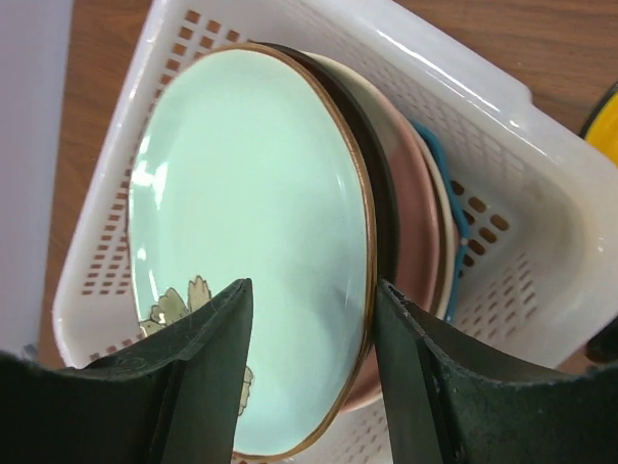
I'm trying to tell which is farther from the camera, pixel (95, 292) or pixel (424, 373). pixel (95, 292)
Let me know whether pixel (456, 25) is farther from the camera than 10 cm. Write 1 for yes and 0 for no. 1
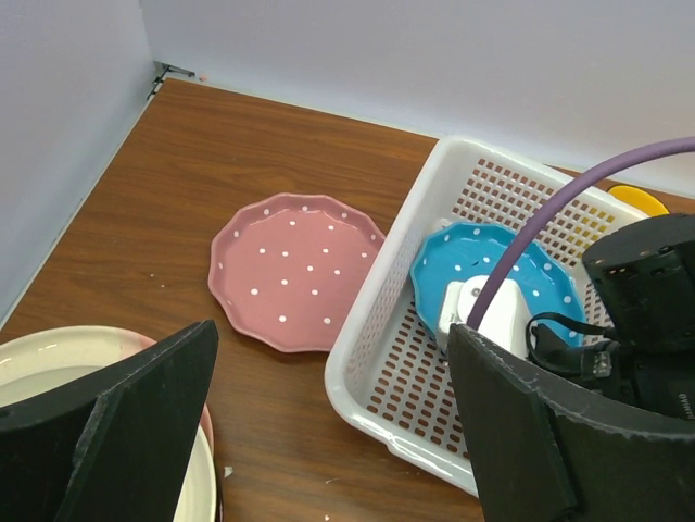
I'm trying to tell which is farther from the camera, pixel (505, 185) or pixel (597, 148). pixel (597, 148)
Let me know whether pixel (602, 504) is farther from the camera than 10 cm. Write 1 for yes and 0 for no. 0
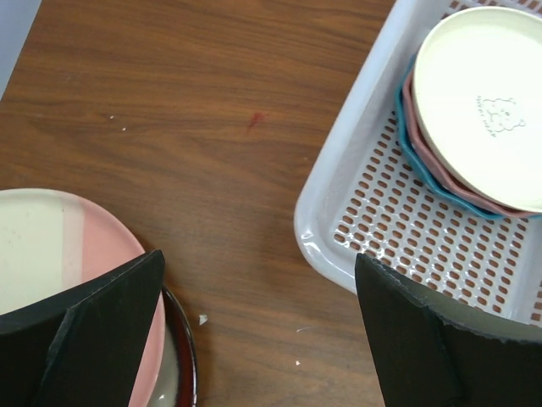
I'm trying to tell which is farther from the camera, pixel (79, 330) or pixel (524, 213). pixel (524, 213)
Let me know whether pixel (463, 85) is farther from the camera than 60 cm. Write 1 for yes and 0 for no. 0
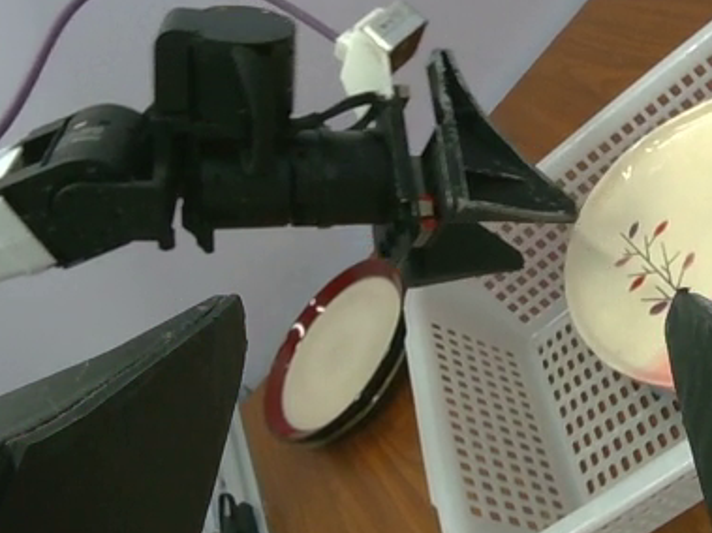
I'm trying to tell which is farther from the camera, pixel (318, 158) or pixel (431, 368). pixel (431, 368)
Let me know whether pixel (506, 34) is farther from the camera than 100 cm. Write 1 for yes and 0 for no. 0
